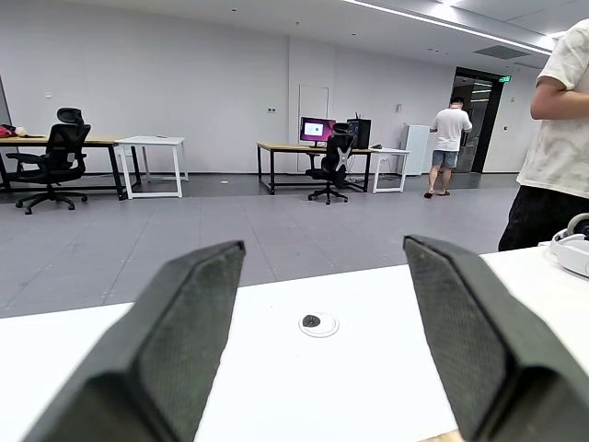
**Question:** Estimate depth: the spot at pixel [282, 291]. In centimeters, please. Roughly is fine. Digits only.
**Answer:** 52

**Question:** How much more distant from the viewpoint is the spot at pixel [343, 419] than the spot at pixel [202, 403] (centimeters)? Roughly is fine. Digits only.
**Answer:** 23

**Question:** Let me know the depth of the spot at pixel [558, 116]. In centimeters, please. Roughly is fine. Digits only.
**Answer:** 91

**Question:** Estimate how far from the lens the spot at pixel [228, 245] is. In centimeters, please. Roughly is fine. Digits only.
**Answer:** 9

**Question:** Between the spot at pixel [558, 116] and the spot at pixel [155, 397], how far is it (centimeters)? Roughly is fine. Digits only.
**Answer:** 129

**Question:** Tell me the distance from the camera to the spot at pixel [148, 376]. In centimeters, please. Roughly is fine. Digits only.
**Answer:** 5

**Question:** How far into the scene is the spot at pixel [155, 397], counting from the camera (centimeters)? Roughly is fine. Digits only.
**Answer:** 5

